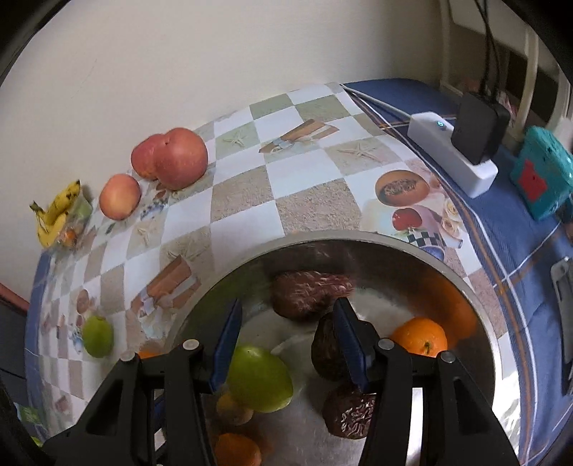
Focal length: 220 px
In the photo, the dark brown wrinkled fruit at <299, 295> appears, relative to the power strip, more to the left.
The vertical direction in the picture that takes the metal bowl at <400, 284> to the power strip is up.
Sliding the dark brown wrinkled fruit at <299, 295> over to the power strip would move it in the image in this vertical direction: up.
